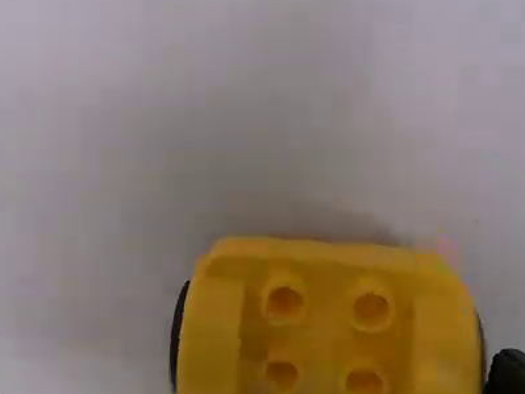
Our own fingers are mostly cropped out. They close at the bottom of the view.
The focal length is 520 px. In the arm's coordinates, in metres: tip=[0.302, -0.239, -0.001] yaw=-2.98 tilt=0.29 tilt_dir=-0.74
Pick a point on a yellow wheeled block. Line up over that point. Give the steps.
Yellow wheeled block: pixel (326, 372)
Spot straight below the gripper: (240, 382)
Offset right in the picture ≈ 0.016 m
Offset up in the picture ≈ 0.004 m
Picture right, in the arm's axes = (cos(yaw), sin(yaw)) = (cos(-2.98), sin(-2.98)) = (-0.987, -0.161)
Picture up, in the arm's axes = (-sin(yaw), cos(yaw)) = (0.161, -0.987)
Move = offset right * picture right + offset up * picture up = 0.016 * (-0.987, -0.161) + 0.004 * (0.161, -0.987) = (-0.015, -0.007) m
Goal = tip + move = (0.302, -0.239) + (-0.015, -0.007) = (0.287, -0.246) m
Length of the move = sqrt((-0.015)^2 + (-0.007)^2) = 0.017 m
Lined up before the move (within 0.02 m)? 0.017 < 0.02, so yes
